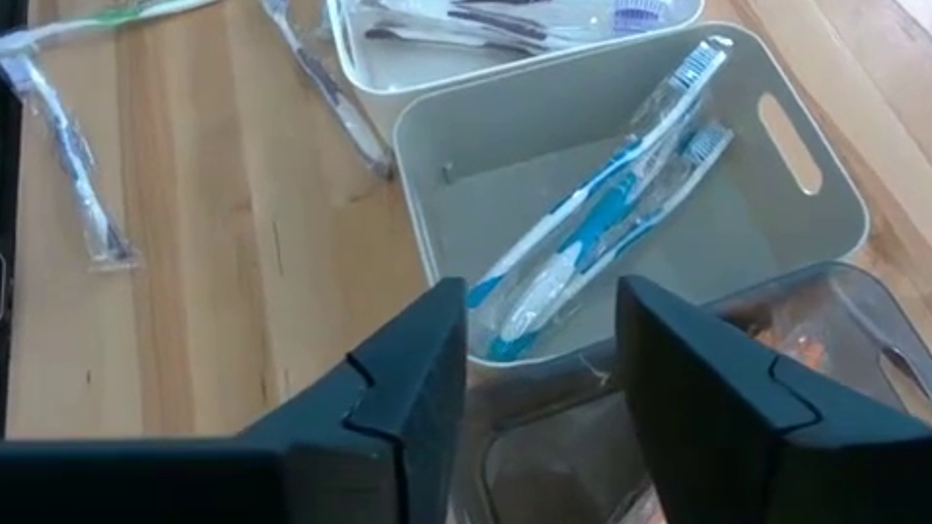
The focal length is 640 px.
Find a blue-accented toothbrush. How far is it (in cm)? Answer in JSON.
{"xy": [674, 100], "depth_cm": 31.8}
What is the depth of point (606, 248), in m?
0.325
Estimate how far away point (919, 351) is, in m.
0.257
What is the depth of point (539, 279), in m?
0.313
